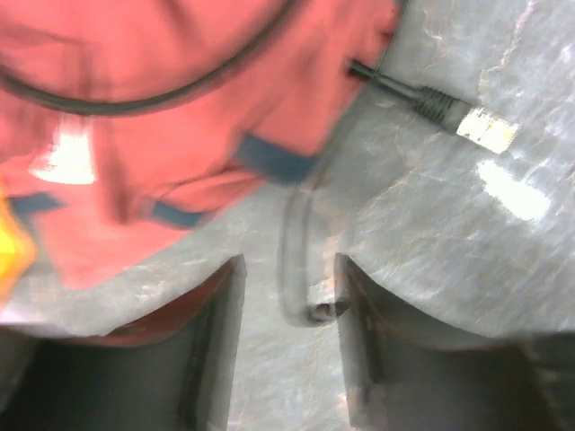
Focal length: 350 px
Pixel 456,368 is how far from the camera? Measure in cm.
4.6 cm
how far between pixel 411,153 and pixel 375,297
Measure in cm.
10.3 cm
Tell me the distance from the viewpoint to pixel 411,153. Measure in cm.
17.7 cm
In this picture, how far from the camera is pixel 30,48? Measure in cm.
19.6 cm
